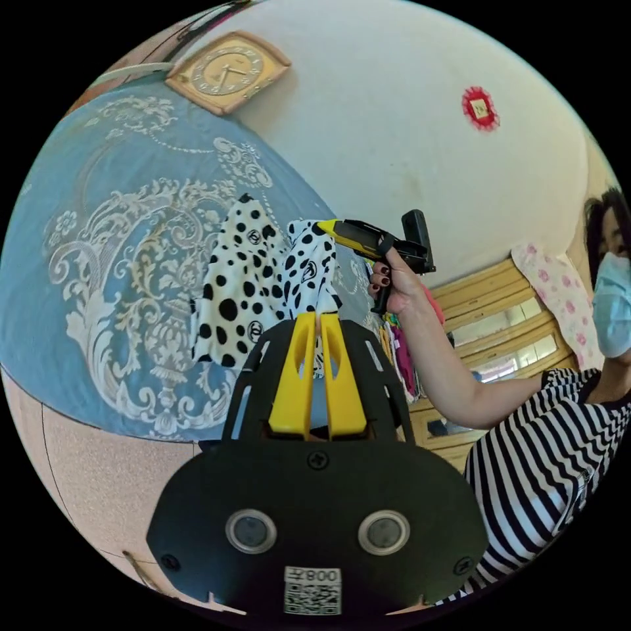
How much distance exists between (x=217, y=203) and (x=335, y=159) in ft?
2.294

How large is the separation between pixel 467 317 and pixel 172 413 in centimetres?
185.0

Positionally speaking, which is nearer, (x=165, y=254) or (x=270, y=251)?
(x=165, y=254)

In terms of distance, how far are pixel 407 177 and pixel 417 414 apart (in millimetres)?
1917

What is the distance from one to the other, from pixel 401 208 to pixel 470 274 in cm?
111.9

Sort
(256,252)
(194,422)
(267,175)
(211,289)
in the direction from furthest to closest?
(267,175)
(256,252)
(211,289)
(194,422)

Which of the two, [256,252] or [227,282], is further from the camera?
[256,252]

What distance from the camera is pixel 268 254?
0.353 metres

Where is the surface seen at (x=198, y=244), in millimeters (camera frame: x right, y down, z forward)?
(-199, -131, 254)

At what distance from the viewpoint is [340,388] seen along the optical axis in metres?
0.076

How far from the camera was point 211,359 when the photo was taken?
0.213 m

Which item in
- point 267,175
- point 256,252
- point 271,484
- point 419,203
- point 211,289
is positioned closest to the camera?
point 271,484

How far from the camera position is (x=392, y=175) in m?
0.733

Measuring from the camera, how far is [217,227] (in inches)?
11.65

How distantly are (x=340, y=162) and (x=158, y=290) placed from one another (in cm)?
93.1

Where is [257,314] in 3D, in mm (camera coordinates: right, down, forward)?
(-99, -14, 293)

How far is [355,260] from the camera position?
0.947 meters

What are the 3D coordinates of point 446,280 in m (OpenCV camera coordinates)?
(1.223, -0.409, 1.503)

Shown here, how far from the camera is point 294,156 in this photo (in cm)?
64.5

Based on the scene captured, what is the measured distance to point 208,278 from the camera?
0.229 m

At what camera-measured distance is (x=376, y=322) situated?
870 mm

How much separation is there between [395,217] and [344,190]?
1.201 feet
